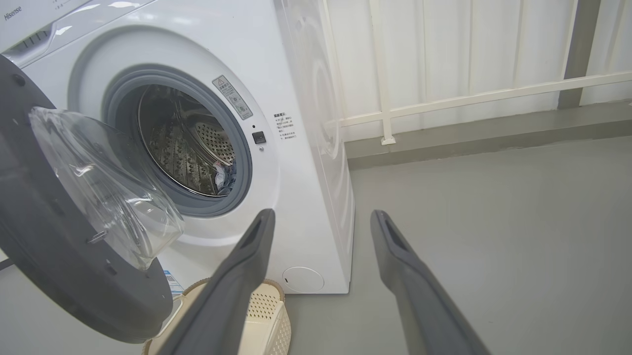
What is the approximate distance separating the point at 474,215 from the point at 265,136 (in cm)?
73.4

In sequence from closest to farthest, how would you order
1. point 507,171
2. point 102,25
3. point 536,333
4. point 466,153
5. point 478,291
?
point 102,25 → point 536,333 → point 478,291 → point 507,171 → point 466,153

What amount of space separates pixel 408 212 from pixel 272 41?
736mm

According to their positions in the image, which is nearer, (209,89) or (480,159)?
(209,89)

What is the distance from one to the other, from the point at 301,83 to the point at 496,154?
1106 millimetres

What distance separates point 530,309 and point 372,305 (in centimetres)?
34.3

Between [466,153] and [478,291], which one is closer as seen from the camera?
[478,291]

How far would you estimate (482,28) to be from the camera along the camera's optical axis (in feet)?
3.363

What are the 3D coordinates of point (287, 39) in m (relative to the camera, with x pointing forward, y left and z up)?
(0.364, 0.042, 0.240)

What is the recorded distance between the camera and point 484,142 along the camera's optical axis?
1106 millimetres

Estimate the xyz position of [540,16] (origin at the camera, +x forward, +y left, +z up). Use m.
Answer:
(0.969, -0.970, 0.782)

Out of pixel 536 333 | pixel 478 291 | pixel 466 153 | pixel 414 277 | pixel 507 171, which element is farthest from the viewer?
pixel 466 153

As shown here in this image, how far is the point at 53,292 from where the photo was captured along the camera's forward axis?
0.220 meters

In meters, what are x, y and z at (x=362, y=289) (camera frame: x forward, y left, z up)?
(0.660, -0.129, -0.251)

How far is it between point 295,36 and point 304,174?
0.762ft

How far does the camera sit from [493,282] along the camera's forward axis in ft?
1.915

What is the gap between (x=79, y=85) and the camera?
45.9 centimetres

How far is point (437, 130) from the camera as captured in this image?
4.298ft

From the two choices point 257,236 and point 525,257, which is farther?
point 525,257

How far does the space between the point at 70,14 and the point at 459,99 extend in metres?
1.375

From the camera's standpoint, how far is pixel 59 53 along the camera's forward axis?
0.416 meters

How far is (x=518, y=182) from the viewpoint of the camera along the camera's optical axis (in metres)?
0.887

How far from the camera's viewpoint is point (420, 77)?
3.874 feet
